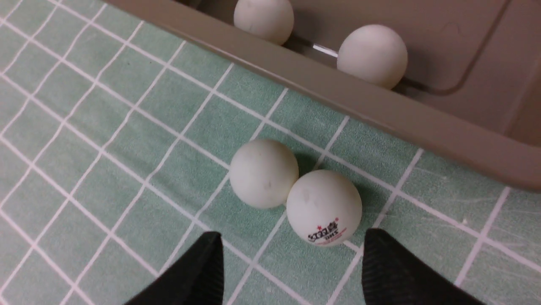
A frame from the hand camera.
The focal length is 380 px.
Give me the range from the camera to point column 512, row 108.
21.4 centimetres

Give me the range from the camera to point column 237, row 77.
27.4 centimetres

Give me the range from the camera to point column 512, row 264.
19.3 centimetres

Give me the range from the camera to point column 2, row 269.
26.5 centimetres

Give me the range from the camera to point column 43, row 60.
32.8 centimetres

